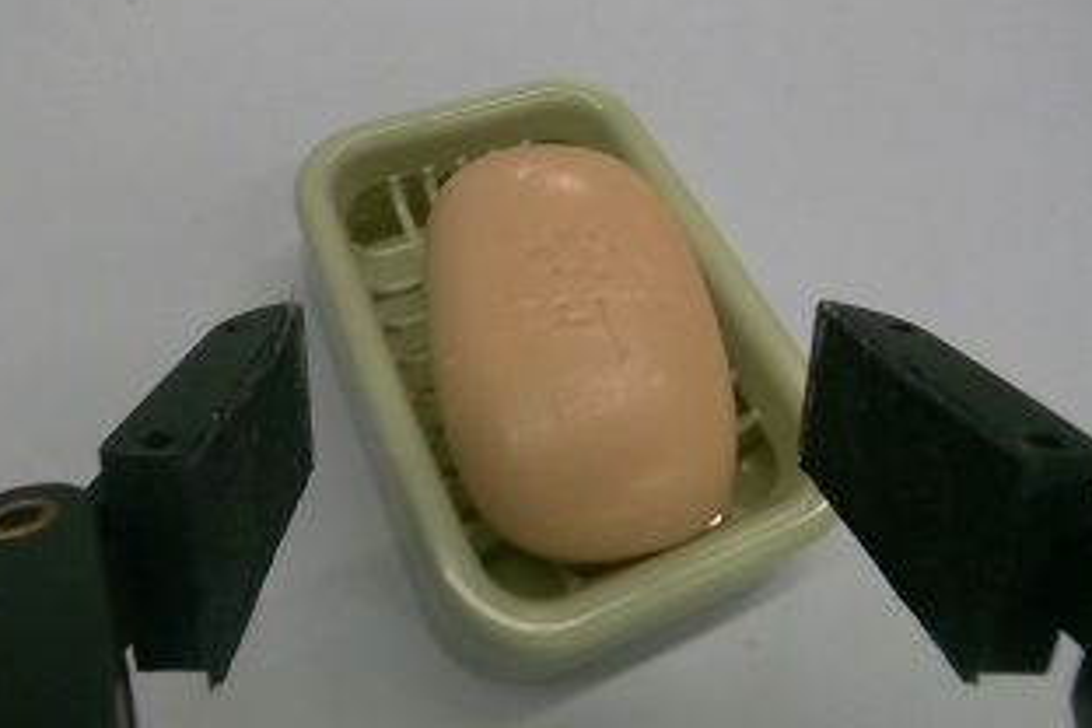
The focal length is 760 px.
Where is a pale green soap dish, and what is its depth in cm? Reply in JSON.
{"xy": [530, 614], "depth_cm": 12.4}
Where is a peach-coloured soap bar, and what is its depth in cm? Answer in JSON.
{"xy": [575, 344], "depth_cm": 13.9}
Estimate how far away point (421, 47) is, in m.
0.239
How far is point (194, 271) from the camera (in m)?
0.193
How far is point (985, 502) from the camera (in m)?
0.071
